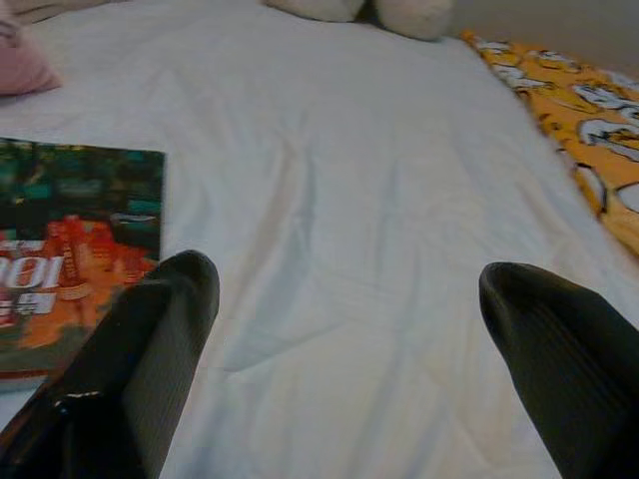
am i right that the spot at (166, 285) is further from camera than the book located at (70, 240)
No
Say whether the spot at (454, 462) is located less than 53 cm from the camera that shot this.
Yes
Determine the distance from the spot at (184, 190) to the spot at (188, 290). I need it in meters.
0.265 m
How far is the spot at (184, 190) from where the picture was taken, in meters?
0.330 m from the camera.
